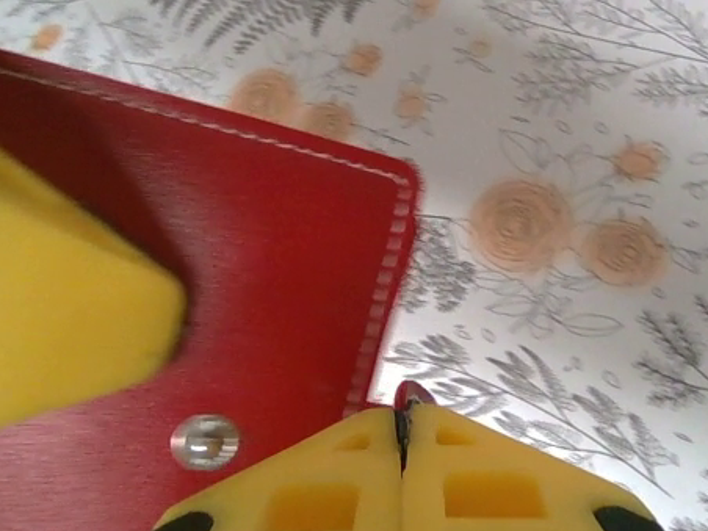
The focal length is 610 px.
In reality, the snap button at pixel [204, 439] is 1.0 cm wide.
